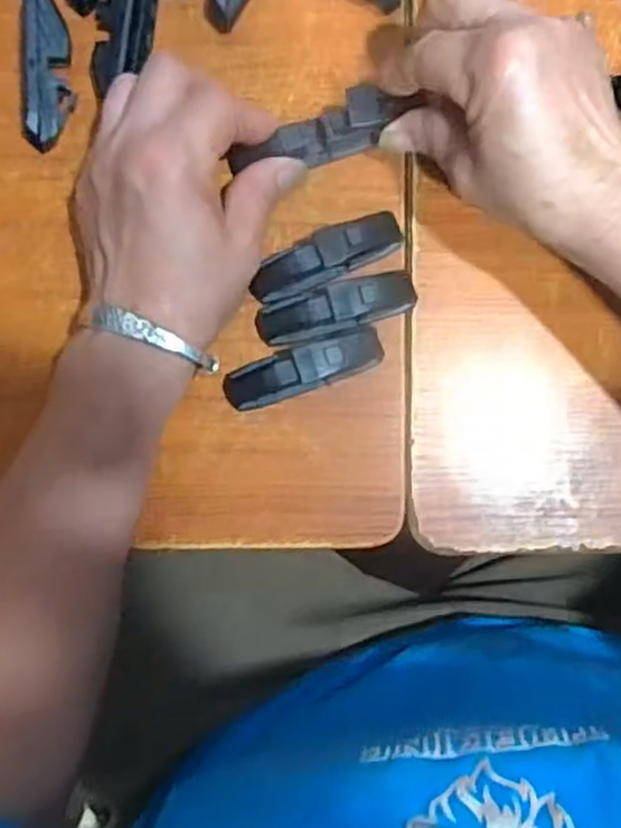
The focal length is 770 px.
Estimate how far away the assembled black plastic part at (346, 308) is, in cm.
36.5
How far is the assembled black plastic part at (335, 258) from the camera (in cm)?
36.6
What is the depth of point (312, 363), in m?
0.35
